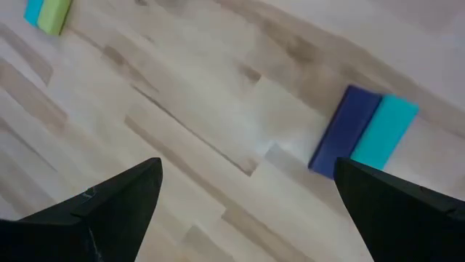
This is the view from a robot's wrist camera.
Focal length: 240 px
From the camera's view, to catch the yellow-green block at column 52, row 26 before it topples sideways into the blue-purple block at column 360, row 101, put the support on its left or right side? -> right
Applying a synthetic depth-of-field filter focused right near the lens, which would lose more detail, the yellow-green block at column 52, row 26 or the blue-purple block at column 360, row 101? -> the yellow-green block
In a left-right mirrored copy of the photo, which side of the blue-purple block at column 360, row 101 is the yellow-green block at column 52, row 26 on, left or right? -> right
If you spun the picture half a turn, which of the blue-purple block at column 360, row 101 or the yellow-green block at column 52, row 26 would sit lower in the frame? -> the yellow-green block
